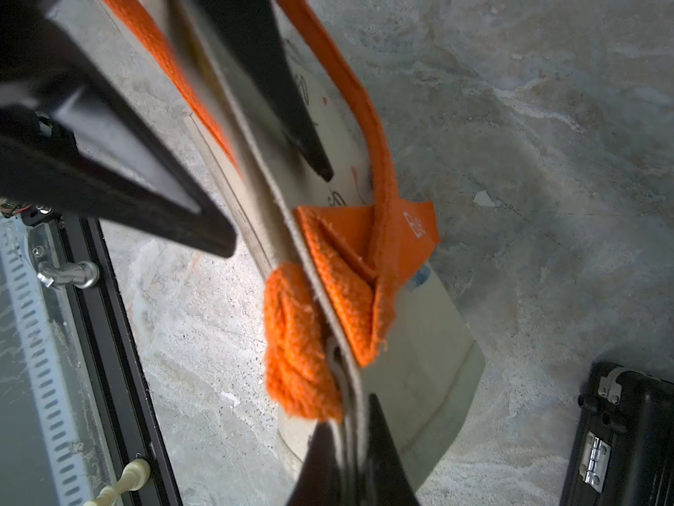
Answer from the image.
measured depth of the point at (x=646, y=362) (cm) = 24.5
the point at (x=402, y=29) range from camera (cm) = 31.1
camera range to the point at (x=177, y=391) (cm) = 30.8
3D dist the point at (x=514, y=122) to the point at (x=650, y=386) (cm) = 23.5
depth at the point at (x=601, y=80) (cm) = 27.5
